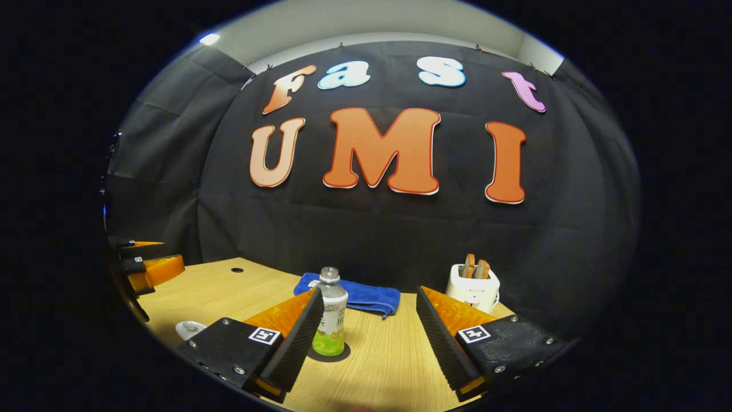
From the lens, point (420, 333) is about 32.6 centimetres away.
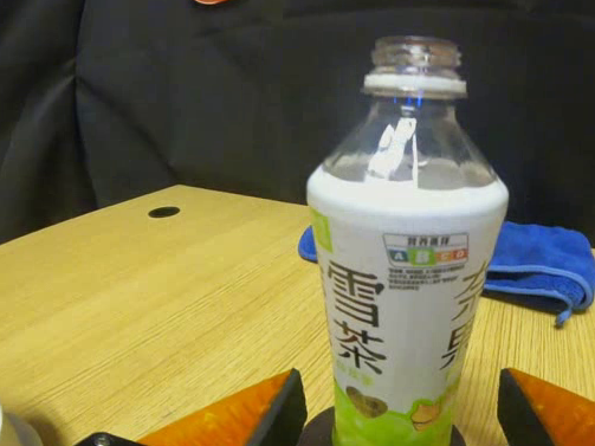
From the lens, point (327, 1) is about 41.3 centimetres away.
